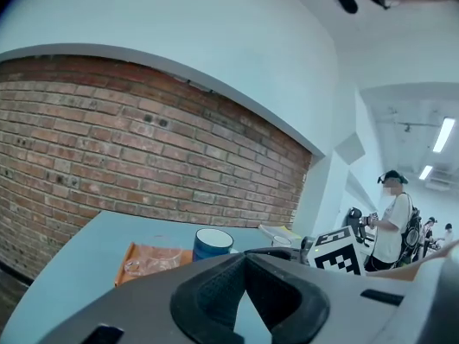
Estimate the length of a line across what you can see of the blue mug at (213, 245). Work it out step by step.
Physical size ≈ 6.9 cm
Edge pixels: (194, 245), (232, 245)
Size in pixels = 232 − 194 = 38 px
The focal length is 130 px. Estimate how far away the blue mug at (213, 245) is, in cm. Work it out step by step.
Depth = focal length × physical size ÷ size in pixels = 130 × 6.9 ÷ 38 = 23.6 cm
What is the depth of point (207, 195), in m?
0.657
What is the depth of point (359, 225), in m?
1.818
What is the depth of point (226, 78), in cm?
44.9
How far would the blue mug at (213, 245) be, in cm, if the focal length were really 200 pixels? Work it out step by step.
Depth = focal length × physical size ÷ size in pixels = 200 × 6.9 ÷ 38 = 36.3 cm
